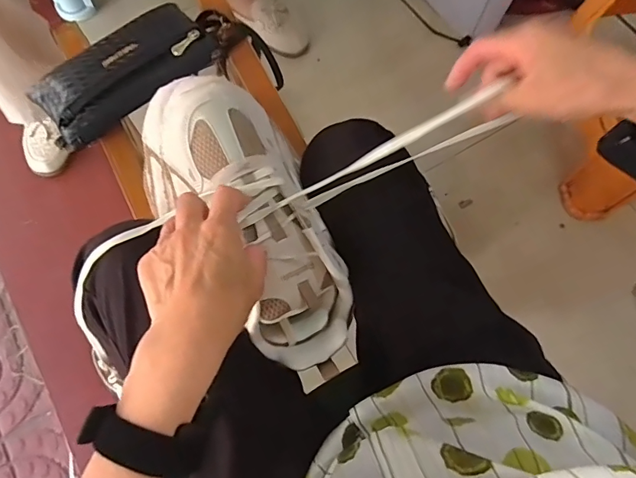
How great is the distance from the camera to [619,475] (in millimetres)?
256

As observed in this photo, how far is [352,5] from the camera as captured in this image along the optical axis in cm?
99.5

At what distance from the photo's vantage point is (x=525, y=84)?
0.327 meters

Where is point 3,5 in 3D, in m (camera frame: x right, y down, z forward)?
(-0.434, -0.322, 0.631)

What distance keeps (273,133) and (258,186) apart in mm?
71

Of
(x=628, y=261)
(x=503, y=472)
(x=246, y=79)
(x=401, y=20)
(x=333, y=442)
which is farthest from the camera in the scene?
(x=401, y=20)

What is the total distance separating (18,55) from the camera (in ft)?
2.227

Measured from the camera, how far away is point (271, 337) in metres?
0.414

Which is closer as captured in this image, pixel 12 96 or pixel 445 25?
pixel 12 96

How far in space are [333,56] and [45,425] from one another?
0.889m

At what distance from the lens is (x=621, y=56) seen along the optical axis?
292mm

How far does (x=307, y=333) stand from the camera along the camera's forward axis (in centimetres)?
42.6

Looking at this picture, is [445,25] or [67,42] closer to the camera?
[67,42]

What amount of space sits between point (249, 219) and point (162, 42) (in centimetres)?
28.4

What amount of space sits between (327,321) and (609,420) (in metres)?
0.235

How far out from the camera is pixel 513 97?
0.337 m

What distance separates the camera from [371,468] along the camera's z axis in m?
0.330

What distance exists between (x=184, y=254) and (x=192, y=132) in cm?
13.5

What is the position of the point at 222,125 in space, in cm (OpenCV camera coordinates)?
(-8.1, -9.6, 38.9)

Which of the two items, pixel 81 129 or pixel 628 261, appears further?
pixel 628 261

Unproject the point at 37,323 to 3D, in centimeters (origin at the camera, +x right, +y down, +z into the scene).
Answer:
(-48.9, 14.7, 79.6)

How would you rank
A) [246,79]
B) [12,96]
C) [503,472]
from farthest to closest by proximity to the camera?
[12,96] > [246,79] > [503,472]

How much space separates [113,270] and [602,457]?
0.394 m
